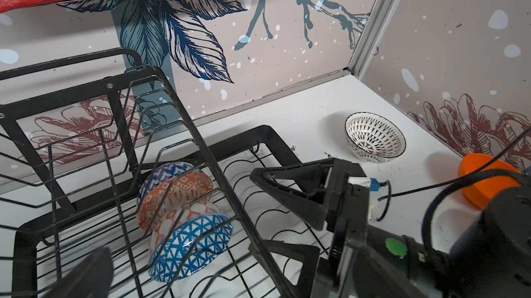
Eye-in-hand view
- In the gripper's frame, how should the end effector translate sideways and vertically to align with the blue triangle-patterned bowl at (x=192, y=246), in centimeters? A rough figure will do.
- Left 4 cm, down 18 cm
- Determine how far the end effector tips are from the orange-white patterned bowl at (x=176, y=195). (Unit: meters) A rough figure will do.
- 0.25 m
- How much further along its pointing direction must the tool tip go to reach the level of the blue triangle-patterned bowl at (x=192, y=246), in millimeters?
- 140 mm
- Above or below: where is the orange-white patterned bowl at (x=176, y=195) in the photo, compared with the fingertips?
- Above
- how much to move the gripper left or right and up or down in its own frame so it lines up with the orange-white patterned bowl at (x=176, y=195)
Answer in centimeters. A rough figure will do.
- Left 7 cm, down 15 cm
